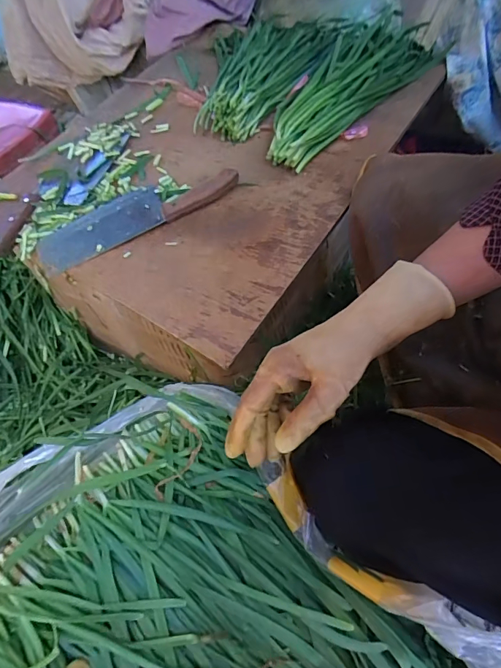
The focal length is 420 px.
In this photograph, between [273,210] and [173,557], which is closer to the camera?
[173,557]

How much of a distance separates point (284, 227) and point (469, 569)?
419 millimetres

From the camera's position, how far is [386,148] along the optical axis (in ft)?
1.961

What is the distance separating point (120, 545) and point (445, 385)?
1.051ft

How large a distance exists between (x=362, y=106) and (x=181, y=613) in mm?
675

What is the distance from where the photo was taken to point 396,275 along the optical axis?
33.6cm

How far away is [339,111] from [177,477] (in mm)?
557

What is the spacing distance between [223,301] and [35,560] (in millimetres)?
303

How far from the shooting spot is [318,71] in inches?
26.33

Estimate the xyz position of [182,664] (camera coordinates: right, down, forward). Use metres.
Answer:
(-0.047, 0.231, 0.303)

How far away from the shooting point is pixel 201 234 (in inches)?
22.57

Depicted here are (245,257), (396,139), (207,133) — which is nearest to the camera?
(245,257)

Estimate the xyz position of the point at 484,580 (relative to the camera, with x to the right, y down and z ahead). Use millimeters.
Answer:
(166, 175, 292)

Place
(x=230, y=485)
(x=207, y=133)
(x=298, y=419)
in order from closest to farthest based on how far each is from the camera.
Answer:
1. (x=298, y=419)
2. (x=230, y=485)
3. (x=207, y=133)

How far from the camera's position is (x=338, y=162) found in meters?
0.595

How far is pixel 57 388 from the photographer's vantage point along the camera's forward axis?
0.759 m

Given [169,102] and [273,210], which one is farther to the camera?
[169,102]

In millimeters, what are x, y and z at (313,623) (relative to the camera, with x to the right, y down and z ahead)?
(47, 214, 314)

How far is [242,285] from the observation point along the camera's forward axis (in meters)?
0.516

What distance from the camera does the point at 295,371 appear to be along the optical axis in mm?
316

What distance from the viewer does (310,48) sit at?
704 millimetres

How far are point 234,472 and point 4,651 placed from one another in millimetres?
182

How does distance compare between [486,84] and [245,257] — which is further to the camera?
[486,84]
